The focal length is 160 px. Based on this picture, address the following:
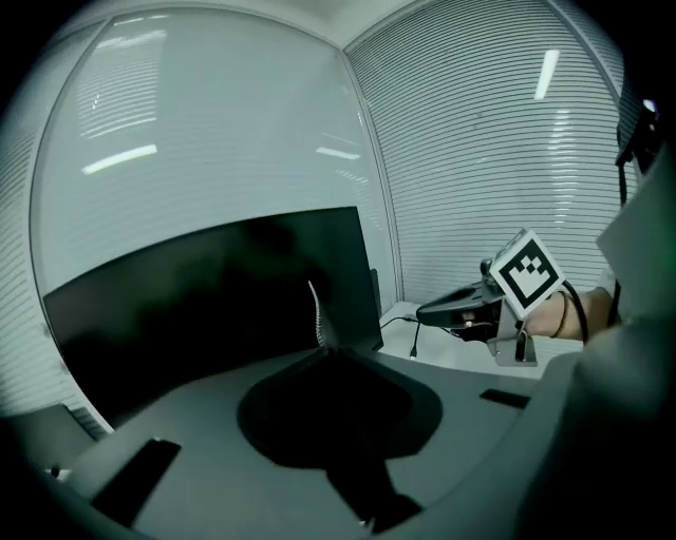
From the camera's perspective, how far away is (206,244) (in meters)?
0.168

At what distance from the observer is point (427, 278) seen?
0.738 metres

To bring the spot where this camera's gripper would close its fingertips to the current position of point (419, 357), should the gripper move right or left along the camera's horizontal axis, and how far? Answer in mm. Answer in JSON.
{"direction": "right", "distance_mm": 258}

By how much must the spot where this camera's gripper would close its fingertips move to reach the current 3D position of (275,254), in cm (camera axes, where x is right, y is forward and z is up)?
(-9.9, 11.4, 7.7)

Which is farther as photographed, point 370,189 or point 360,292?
point 370,189

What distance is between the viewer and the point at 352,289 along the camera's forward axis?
316 millimetres

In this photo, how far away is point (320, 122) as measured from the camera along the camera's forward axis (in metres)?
0.476

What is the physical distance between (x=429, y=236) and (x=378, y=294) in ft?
1.209

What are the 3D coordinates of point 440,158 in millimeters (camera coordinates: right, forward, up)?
(437, 518, 474)

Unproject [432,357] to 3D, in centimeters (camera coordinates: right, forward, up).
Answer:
(30.4, 42.7, -27.6)

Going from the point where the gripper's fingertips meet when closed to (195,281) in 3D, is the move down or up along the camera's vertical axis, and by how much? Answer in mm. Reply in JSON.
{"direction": "up", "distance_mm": 40}

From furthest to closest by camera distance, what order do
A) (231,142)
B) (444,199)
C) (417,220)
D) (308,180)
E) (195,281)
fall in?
(417,220) → (444,199) → (308,180) → (231,142) → (195,281)

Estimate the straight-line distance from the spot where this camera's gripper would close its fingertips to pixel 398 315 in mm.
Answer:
681

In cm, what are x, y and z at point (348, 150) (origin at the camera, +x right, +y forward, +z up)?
(4.6, 57.6, 50.9)

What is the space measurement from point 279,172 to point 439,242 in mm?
694

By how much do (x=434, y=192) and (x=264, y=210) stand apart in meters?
0.677

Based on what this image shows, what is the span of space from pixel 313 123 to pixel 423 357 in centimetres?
89.4

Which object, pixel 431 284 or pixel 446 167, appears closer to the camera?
pixel 446 167

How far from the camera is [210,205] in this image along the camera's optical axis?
0.294 meters

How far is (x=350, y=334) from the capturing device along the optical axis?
314 millimetres

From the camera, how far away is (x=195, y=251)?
6.30 inches

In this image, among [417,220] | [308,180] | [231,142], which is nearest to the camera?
[231,142]

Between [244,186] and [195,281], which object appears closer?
[195,281]

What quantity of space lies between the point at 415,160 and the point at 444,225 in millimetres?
323

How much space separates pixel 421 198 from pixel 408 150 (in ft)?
0.797

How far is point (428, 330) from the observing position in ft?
1.813

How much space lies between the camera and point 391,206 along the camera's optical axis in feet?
2.474
